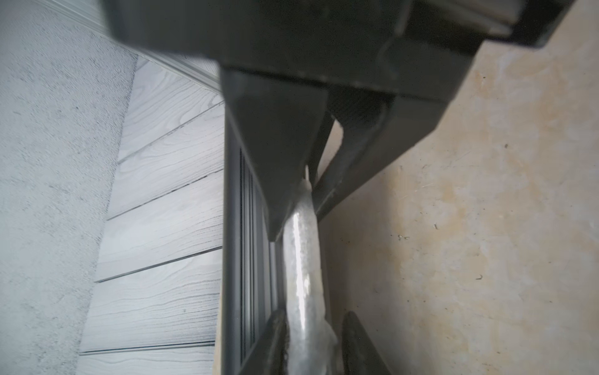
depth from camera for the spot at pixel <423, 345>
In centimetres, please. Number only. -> 19.4
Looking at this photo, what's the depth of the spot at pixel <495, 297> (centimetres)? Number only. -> 16.6
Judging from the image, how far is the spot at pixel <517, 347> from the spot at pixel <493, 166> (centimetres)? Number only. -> 13.2
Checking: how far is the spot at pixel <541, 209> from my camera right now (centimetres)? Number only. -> 15.7
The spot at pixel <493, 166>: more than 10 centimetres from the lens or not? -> Yep.
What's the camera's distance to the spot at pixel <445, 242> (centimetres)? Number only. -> 19.5
